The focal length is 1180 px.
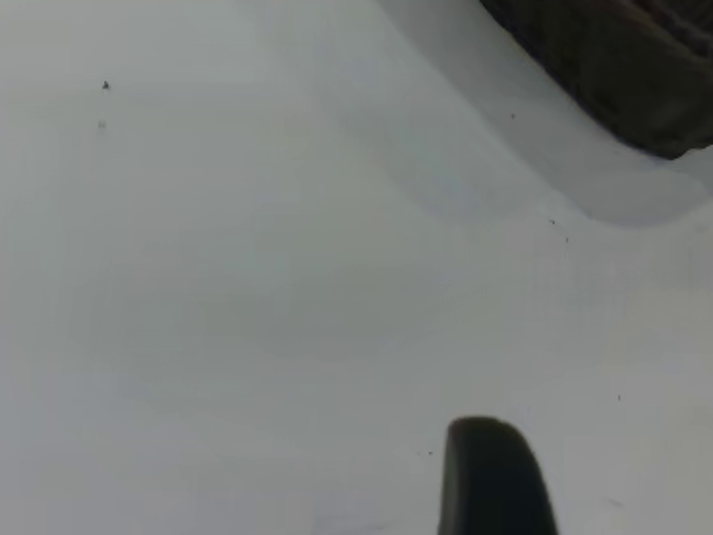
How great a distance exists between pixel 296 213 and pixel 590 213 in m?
0.120

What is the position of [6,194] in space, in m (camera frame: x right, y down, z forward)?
(-0.142, -0.030, 0.472)

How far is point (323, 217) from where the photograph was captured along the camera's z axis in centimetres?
48.0

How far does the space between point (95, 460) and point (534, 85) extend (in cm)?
24.4

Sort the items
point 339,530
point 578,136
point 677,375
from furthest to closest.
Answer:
point 578,136 → point 677,375 → point 339,530

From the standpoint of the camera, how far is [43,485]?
1.390 feet

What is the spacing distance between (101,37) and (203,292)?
0.131 m

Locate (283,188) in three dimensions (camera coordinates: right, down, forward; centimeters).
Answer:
(-3.0, -3.3, 48.4)

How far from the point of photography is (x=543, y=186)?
496 millimetres

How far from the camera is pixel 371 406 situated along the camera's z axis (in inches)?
17.63

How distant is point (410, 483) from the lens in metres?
0.436

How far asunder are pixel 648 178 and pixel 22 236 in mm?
257

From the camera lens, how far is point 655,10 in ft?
1.353

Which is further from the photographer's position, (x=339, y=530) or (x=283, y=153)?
(x=283, y=153)

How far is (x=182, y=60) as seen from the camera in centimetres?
50.7

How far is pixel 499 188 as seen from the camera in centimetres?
49.3

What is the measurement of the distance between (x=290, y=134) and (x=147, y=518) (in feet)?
0.560

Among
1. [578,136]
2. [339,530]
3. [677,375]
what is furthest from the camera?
[578,136]

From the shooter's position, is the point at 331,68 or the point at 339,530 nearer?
the point at 339,530

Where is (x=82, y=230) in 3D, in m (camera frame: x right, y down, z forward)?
(-0.110, -0.015, 0.468)

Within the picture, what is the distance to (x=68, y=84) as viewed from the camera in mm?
497

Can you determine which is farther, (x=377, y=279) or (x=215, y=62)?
(x=215, y=62)

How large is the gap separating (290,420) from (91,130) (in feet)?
0.494
